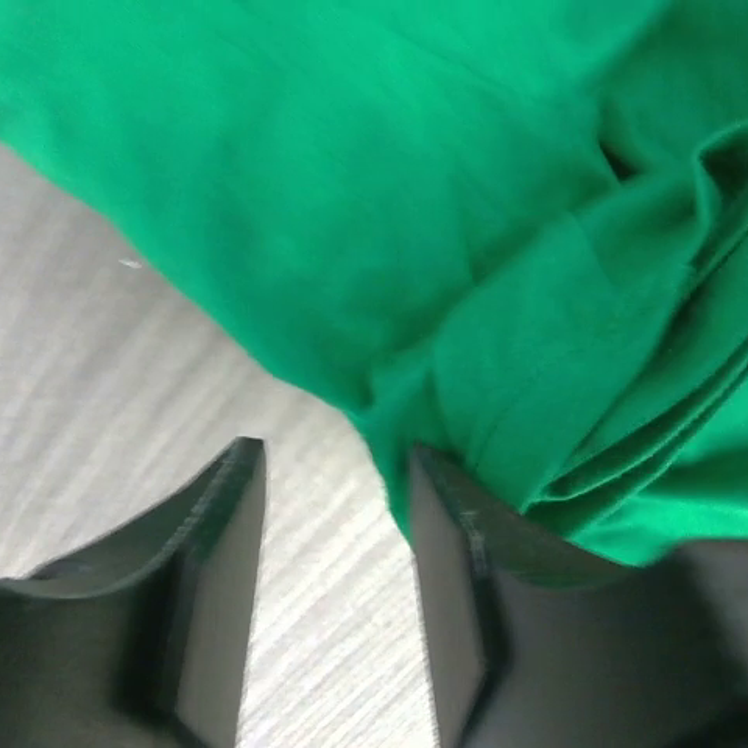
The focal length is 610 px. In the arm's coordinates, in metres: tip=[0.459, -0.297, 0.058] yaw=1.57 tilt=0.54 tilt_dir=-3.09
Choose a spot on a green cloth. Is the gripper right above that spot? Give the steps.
Green cloth: pixel (532, 232)
Where the gripper would land: (337, 427)
Gap right in the picture ≈ 0.049 m
Gap up in the picture ≈ 0.051 m
Picture right, in the arm's axes = (cos(yaw), sin(yaw)) = (cos(1.57), sin(1.57)) = (0.001, 1.000)
Picture up, in the arm's axes = (-sin(yaw), cos(yaw)) = (-1.000, 0.001)
Move = gap right × picture right + gap up × picture up = 0.049 × (0.001, 1.000) + 0.051 × (-1.000, 0.001) = (-0.051, 0.049) m
New position = tip + move = (0.459, -0.297) + (-0.051, 0.049) = (0.408, -0.248) m
Distance to move = √((-0.051)² + 0.049²) = 0.071 m
Lined up (within 0.02 m)? 0.071 ≥ 0.02, so no
